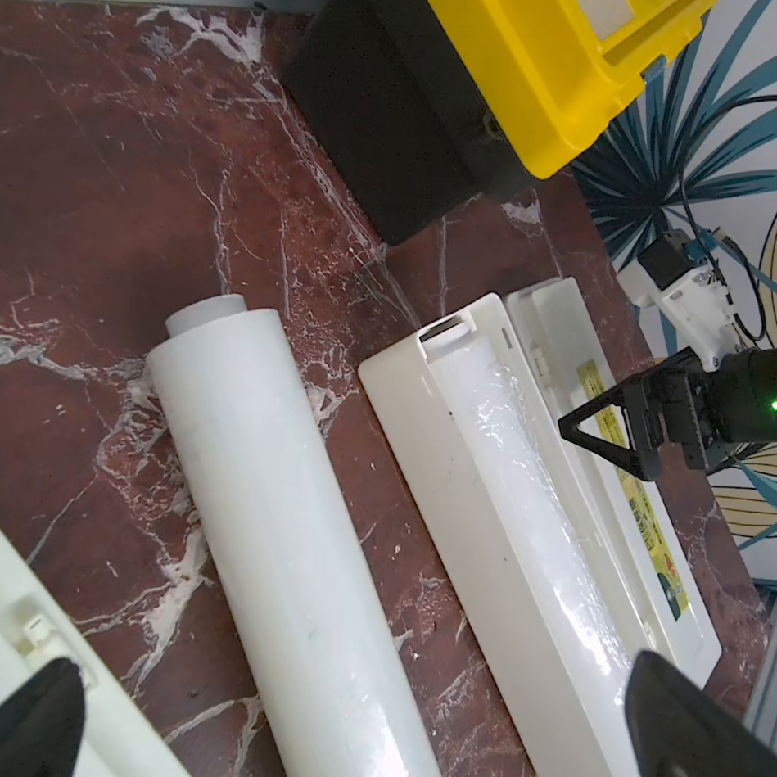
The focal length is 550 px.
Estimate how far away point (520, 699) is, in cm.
35.9
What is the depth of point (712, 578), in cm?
57.4
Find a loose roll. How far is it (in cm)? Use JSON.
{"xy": [316, 574], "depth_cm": 24.7}
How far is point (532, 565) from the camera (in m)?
0.33
